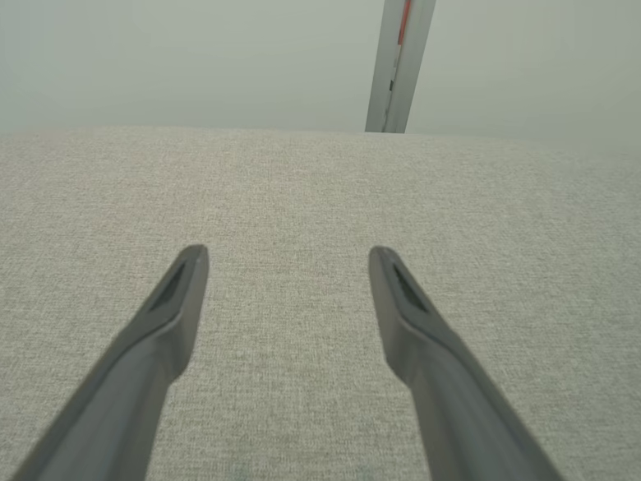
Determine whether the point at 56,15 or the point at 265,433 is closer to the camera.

The point at 265,433.

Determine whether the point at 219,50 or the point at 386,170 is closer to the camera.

The point at 386,170.

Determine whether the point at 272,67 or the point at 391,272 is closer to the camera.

The point at 391,272.

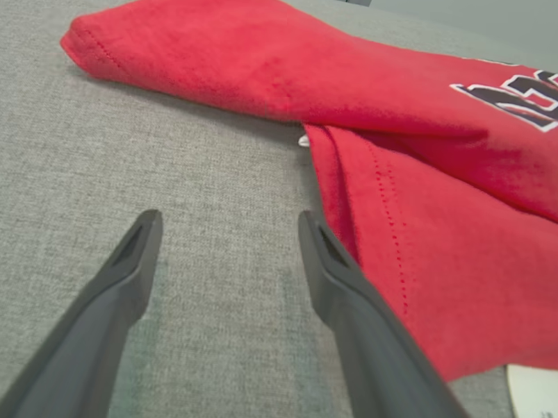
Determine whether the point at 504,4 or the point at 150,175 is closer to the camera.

The point at 150,175.

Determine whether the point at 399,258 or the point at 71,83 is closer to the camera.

The point at 399,258.

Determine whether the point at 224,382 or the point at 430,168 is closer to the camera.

The point at 224,382.

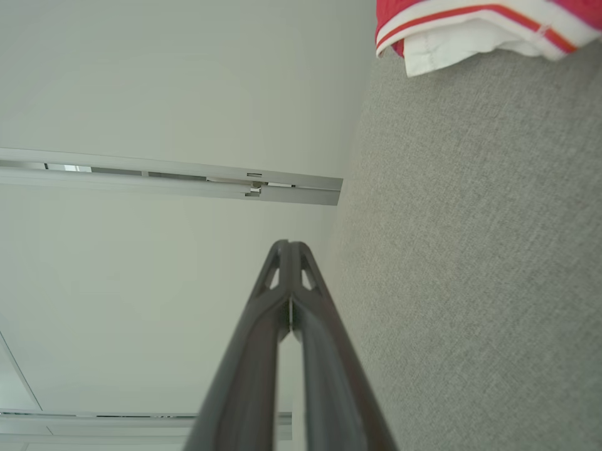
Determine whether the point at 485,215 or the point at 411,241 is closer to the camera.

The point at 485,215.

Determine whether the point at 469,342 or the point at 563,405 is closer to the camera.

The point at 563,405.

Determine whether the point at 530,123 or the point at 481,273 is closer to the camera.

The point at 530,123.

